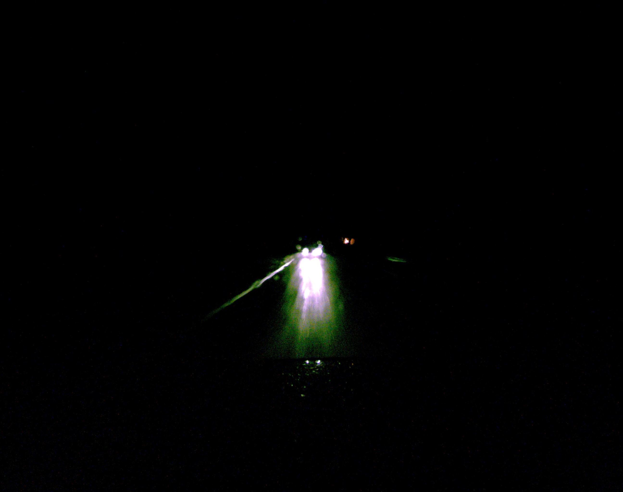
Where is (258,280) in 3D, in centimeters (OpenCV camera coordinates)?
(-251, 148, 1007)

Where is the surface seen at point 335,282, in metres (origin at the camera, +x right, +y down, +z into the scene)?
(1.04, 1.54, 9.98)

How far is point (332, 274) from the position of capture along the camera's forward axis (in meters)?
12.8

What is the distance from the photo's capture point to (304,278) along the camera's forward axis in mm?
11233

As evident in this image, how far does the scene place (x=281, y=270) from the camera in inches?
614

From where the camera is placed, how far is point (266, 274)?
39.5 feet

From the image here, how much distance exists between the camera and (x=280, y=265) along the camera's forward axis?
16704 mm

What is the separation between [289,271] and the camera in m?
14.8

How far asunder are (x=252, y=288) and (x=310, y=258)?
19607 mm

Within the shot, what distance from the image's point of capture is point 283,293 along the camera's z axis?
7932mm

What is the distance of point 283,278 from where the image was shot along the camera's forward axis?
1165 centimetres

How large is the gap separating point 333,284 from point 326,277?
2.12 metres

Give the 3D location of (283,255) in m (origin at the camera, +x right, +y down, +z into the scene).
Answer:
(-3.97, 0.99, 29.89)

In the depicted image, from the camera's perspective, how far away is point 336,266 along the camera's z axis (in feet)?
56.9
